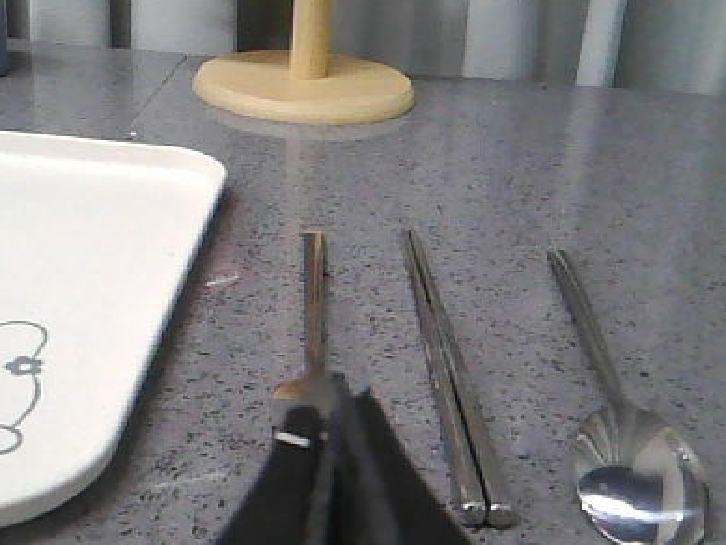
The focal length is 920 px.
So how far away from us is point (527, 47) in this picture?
69.3 cm, roughly.
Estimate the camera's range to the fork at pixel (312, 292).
The camera is 35.7 cm from the fork at pixel (312, 292).
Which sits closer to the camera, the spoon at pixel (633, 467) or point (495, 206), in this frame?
The spoon at pixel (633, 467).
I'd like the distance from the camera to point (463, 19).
That's 68.7 cm.
